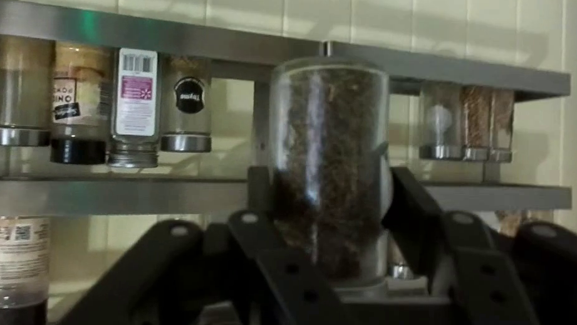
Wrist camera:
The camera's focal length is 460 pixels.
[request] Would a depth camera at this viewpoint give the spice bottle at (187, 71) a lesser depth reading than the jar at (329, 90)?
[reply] no
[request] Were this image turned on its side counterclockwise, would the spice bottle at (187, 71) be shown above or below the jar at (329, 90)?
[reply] below
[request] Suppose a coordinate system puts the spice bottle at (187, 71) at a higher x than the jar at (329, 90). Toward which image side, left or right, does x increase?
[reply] left
